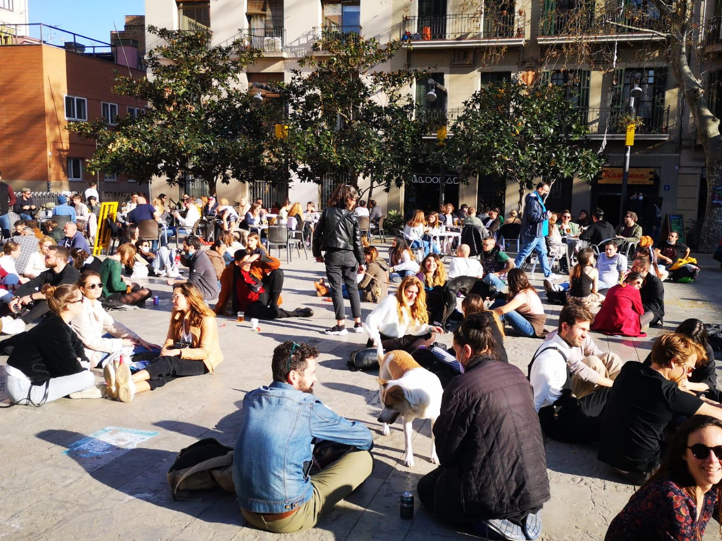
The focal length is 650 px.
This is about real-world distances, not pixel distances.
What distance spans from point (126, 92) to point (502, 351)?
21.7 meters

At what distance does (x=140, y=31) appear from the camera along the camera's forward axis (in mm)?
40654

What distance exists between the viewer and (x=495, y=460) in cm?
350

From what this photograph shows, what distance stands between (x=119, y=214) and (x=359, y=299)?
1210 centimetres

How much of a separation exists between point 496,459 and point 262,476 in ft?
4.22

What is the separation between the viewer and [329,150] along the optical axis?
21163 millimetres

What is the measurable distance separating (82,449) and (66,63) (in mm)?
28974

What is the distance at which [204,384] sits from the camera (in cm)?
646

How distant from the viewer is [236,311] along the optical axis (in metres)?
9.75

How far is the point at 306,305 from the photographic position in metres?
10.5

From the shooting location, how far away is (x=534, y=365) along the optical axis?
517cm

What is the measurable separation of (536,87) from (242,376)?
1801cm

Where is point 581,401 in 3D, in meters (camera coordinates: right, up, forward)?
(1.79, -1.07, 5.19)

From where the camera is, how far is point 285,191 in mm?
27995

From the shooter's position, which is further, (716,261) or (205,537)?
(716,261)

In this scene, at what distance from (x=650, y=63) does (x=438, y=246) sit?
547 inches

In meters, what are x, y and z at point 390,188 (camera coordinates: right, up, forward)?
(1.20, 3.33, 26.16)

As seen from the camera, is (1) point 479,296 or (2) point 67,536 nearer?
(2) point 67,536

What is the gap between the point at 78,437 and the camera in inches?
203

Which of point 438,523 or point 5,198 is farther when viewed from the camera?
point 5,198

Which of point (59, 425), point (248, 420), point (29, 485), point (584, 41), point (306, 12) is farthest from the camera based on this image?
point (306, 12)

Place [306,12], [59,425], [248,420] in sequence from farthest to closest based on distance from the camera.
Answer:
1. [306,12]
2. [59,425]
3. [248,420]

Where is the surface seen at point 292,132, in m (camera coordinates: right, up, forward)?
(-2.22, 4.50, 21.32)
